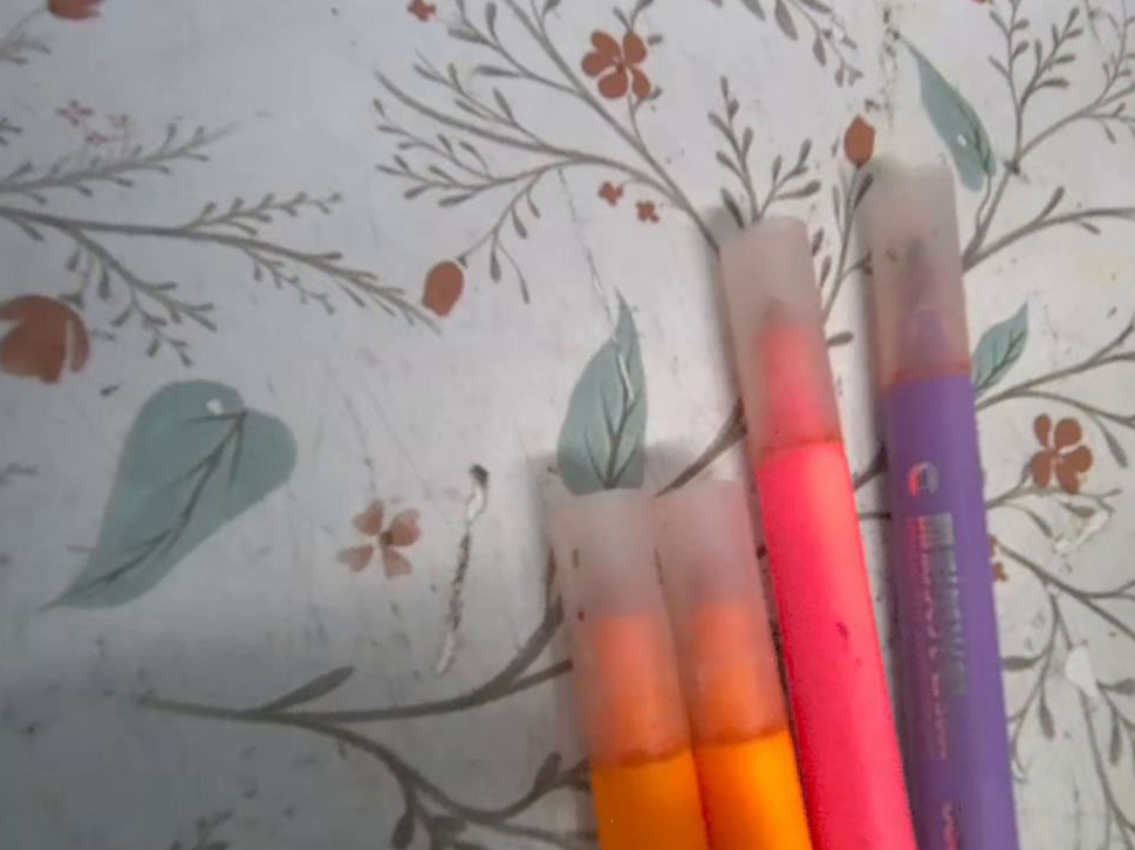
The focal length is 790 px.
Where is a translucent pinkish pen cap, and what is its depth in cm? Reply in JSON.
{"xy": [921, 344], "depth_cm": 13.3}
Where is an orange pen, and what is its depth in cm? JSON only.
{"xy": [710, 563], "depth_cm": 11.7}
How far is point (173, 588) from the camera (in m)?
0.104
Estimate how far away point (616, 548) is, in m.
0.112
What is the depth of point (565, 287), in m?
0.127
